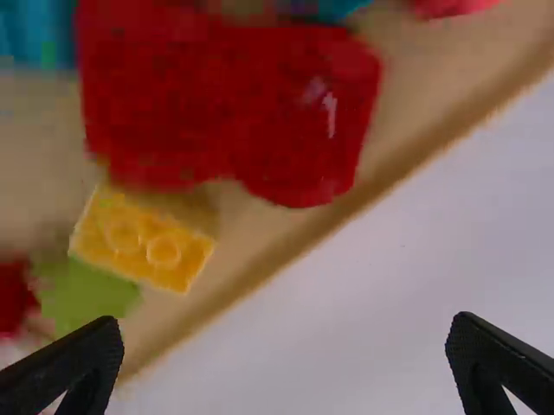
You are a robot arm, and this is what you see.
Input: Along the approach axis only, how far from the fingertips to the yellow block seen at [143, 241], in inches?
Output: 1.7 in.
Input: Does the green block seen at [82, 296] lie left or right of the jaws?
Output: Left.
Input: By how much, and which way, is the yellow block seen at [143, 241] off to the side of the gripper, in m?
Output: Left 0.056 m.
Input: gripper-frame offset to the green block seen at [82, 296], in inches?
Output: Left 3.3 in / down 0.8 in / forward 1.5 in.
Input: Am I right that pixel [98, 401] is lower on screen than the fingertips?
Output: Yes.
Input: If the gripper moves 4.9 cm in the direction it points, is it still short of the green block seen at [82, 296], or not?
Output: No.
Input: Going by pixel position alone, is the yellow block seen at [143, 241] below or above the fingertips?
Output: Above.
